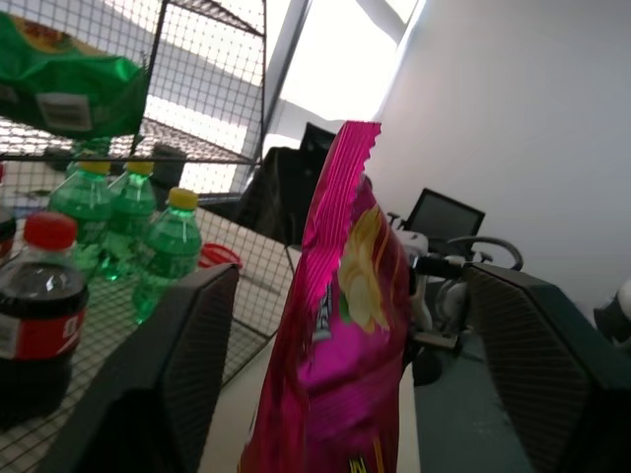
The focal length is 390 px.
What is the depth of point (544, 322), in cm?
7.0
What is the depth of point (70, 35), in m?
0.213
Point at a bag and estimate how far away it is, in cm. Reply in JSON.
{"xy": [71, 91], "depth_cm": 19.0}
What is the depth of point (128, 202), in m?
0.456
